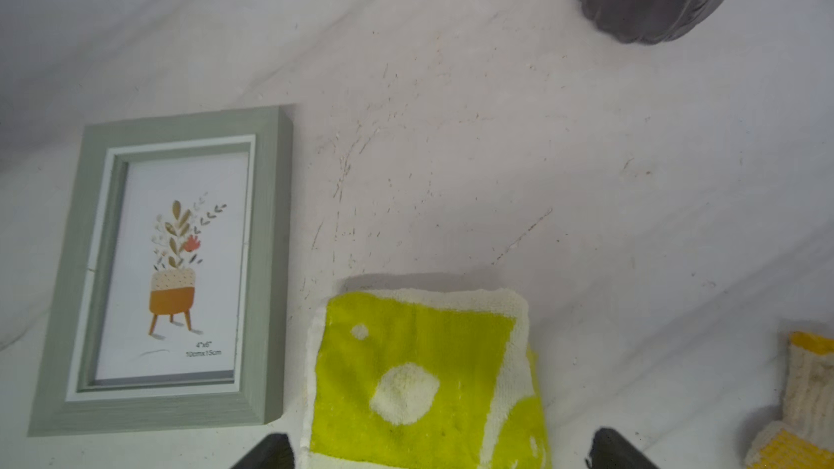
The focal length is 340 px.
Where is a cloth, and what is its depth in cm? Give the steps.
Position in the image: (421, 396)
Edge pixels: (304, 426), (544, 425)
Apparent span = √((544 − 304)² + (426 − 425)²) = 240 px
Physical span ≈ 13.3 cm
Depth = focal length × physical span ÷ apparent span = 340 × 13.3 ÷ 240 = 18.8 cm
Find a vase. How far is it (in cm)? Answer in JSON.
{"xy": [653, 4], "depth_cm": 21.8}
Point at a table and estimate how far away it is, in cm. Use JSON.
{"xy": [482, 146], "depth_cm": 24.2}
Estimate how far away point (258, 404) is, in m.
0.203
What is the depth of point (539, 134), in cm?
24.1
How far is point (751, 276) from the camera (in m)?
0.211
